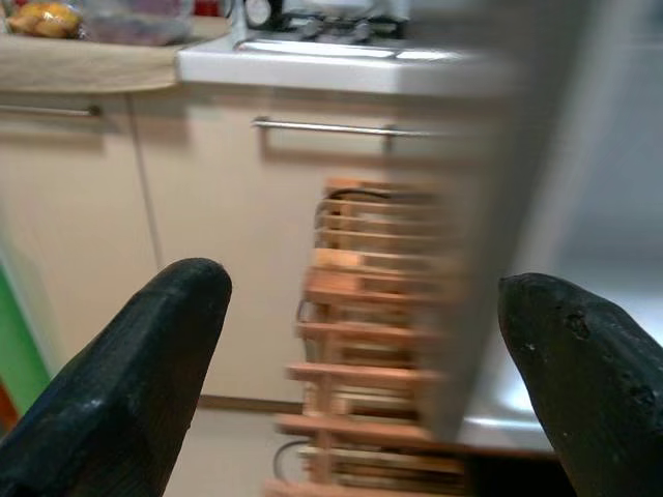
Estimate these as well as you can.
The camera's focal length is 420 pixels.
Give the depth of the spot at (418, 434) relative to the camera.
Approx. 25.7 cm.
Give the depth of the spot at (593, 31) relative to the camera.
Approx. 11.9 cm.
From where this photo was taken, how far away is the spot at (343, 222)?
Approx. 50.8 cm.
